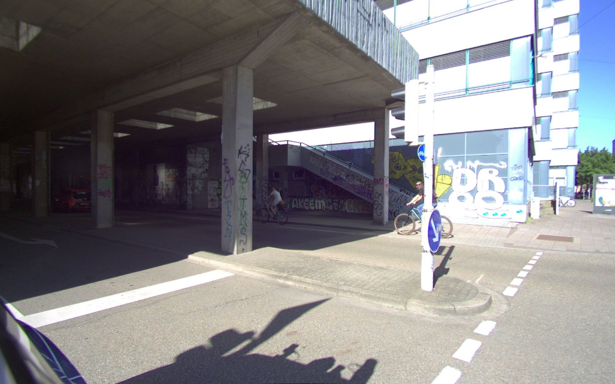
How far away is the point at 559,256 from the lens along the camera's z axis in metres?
7.51

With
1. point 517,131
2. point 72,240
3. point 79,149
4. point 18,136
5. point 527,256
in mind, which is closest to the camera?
point 527,256

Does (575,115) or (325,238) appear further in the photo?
(575,115)

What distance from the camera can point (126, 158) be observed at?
2748 centimetres

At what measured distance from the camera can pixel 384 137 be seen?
1340 cm

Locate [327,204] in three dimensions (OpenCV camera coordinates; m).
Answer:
(1.49, 0.80, 19.43)

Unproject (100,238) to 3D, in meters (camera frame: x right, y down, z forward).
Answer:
(-5.99, 1.38, 9.48)

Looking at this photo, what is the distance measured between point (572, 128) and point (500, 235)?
31.1m

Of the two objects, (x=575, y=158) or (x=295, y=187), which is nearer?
(x=295, y=187)

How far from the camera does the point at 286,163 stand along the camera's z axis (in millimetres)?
17310

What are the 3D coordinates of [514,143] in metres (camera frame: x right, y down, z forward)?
(9.06, -1.97, 13.69)

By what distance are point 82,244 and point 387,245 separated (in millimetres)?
8615

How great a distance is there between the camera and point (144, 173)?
25544 millimetres

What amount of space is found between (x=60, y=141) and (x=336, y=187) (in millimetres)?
19332

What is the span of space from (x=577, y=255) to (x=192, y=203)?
66.8 ft

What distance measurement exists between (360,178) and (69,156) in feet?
110

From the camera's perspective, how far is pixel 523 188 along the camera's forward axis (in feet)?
44.3

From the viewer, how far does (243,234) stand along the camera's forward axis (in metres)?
6.97

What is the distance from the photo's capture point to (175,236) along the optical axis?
9.62m

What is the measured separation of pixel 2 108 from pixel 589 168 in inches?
3118

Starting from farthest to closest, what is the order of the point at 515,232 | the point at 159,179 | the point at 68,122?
1. the point at 159,179
2. the point at 68,122
3. the point at 515,232

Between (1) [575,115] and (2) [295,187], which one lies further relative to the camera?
(1) [575,115]

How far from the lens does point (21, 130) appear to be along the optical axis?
16.5m
